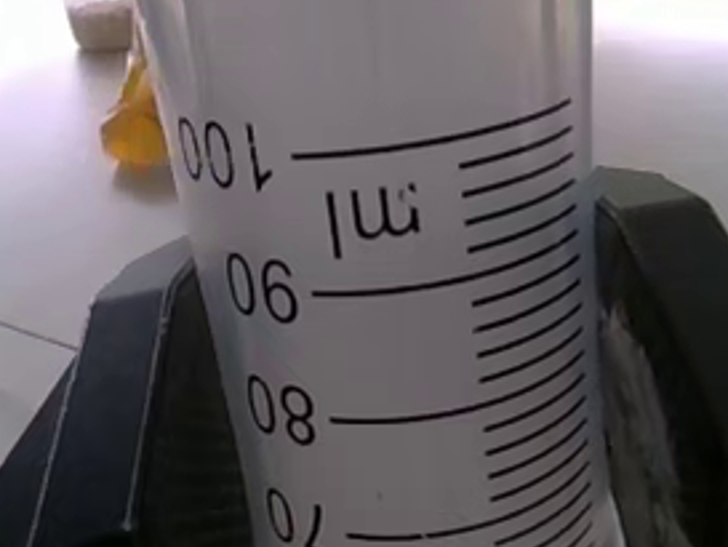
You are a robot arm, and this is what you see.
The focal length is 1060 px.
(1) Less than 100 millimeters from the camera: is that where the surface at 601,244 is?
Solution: Yep
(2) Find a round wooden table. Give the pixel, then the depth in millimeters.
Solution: I don't see the round wooden table anywhere in the frame.
